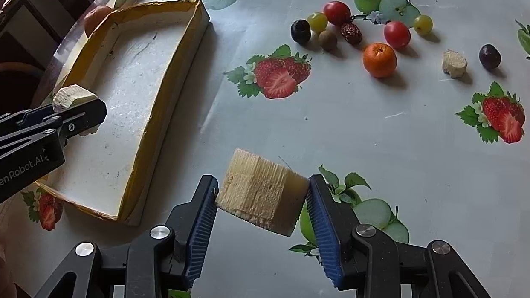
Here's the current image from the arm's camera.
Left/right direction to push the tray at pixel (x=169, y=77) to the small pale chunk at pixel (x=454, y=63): right.
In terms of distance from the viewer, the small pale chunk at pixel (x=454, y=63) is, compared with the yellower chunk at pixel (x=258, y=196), farther.
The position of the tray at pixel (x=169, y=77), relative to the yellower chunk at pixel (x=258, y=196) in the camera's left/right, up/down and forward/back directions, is 97 millimeters to the left, 73 millimeters up and 164 millimeters forward.
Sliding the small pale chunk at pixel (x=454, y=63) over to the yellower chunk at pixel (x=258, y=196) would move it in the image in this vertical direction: down.
